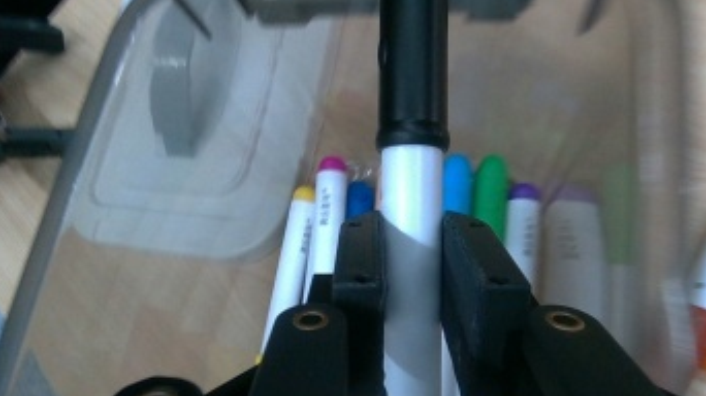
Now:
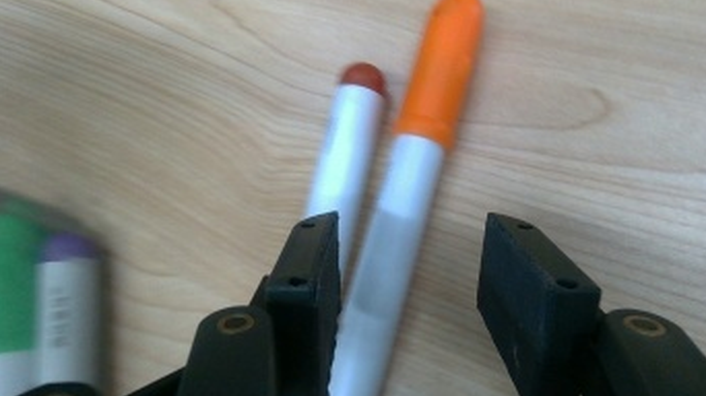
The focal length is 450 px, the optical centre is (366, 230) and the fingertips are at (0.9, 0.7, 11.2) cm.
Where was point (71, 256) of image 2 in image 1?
[534, 198]
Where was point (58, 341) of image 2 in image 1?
[527, 252]
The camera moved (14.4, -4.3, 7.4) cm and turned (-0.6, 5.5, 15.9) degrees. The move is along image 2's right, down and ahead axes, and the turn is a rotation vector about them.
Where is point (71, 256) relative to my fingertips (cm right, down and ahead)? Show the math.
Same point in image 1: (534, 198)
Lens distortion: small
With the camera's turn undone = (534, 198) rotated by (0.6, -5.5, -15.9) degrees = (472, 157)
Parallax in x = 472 - 71 = 401 px
Pixels from centre = 472 - 366 = 106 px
Depth = (focal length * move right - pixels from centre * move ahead) / parallax = (450 * 14.4 - 106 * 7.4) / 401 = (6480 - 784.4) / 401 = 5695.6 / 401 = 14.2 cm
Right of the camera = (x - centre x) * depth / focal length = (71 - 366) * 14.2 / 450 = -9.3 cm
Down from the camera = (y - centre y) * depth / focal length = (256 - 230) * 14.2 / 450 = 0.8 cm
From the fingertips = (right, down, depth) - fingertips = (-9.3, 0.8, 14.2) - (0.9, 0.7, 11.2) = (-10.2, 0.1, 3.0) cm
Is that point where the fingertips would close? no
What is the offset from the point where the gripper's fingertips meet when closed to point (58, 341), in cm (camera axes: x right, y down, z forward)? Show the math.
Same point in image 1: (527, 252)
Lens distortion: small
With the camera's turn undone = (527, 252) rotated by (0.6, -5.5, -15.9) degrees = (479, 209)
Parallax in x = 479 - 58 = 421 px
Pixels from centre = 479 - 366 = 113 px
Depth = (focal length * move right - pixels from centre * move ahead) / parallax = (450 * 14.4 - 113 * 7.4) / 421 = (6480 - 836.2) / 421 = 5643.8 / 421 = 13.4 cm
Right of the camera = (x - centre x) * depth / focal length = (58 - 366) * 13.4 / 450 = -9.2 cm
Down from the camera = (y - centre y) * depth / focal length = (341 - 230) * 13.4 / 450 = 3.3 cm
From the fingertips = (right, down, depth) - fingertips = (-9.2, 3.3, 13.4) - (0.9, 0.7, 11.2) = (-10.1, 2.6, 2.2) cm
Is that point where the fingertips would close? no
